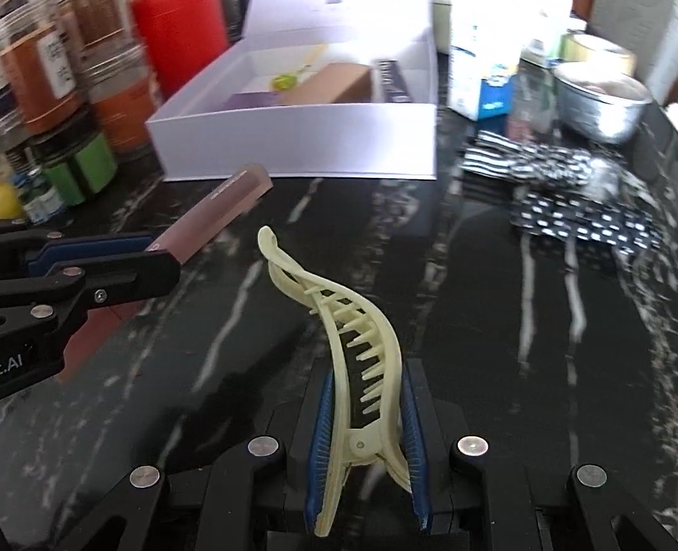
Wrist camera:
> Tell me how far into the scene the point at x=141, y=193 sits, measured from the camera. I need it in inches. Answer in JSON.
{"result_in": 12.1}
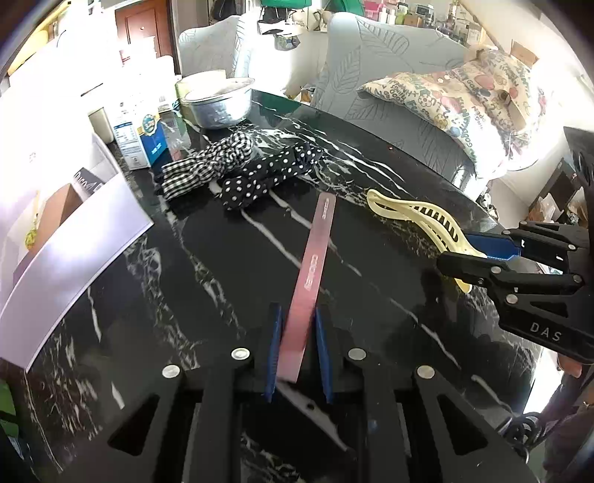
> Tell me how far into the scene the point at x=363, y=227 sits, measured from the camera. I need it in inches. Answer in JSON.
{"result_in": 6.7}
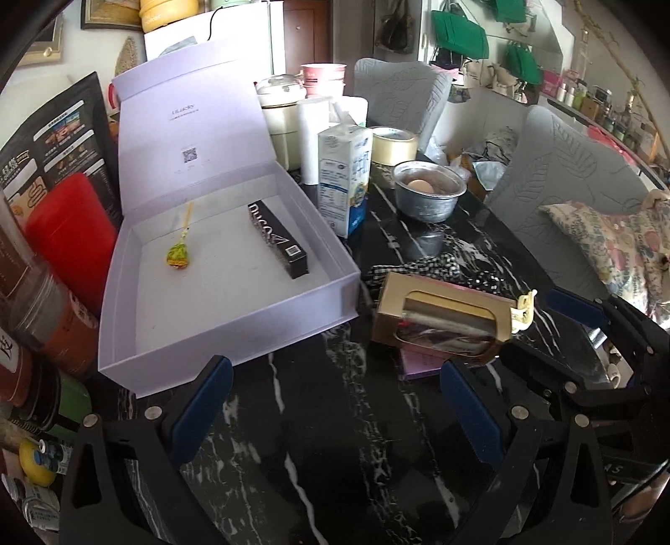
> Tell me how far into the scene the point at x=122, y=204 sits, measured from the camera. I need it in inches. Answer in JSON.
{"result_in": 9.5}
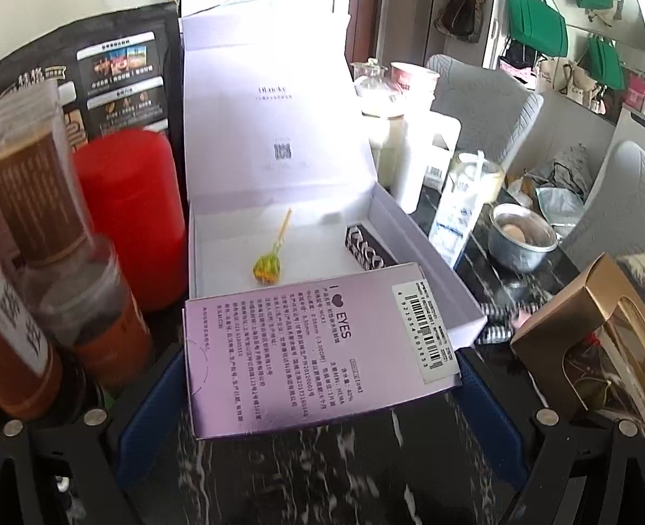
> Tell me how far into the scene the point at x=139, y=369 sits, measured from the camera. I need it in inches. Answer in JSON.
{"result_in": 8.8}
